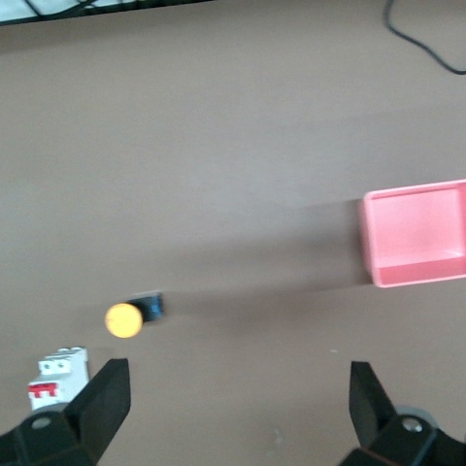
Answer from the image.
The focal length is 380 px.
What distance separates the yellow button from the camera (millimeters)? No need to be exact. Leave out the unit.
417

How wide should I open the fingers to get around the yellow button (millimeters)? No need to be exact. Leave out the unit.
43

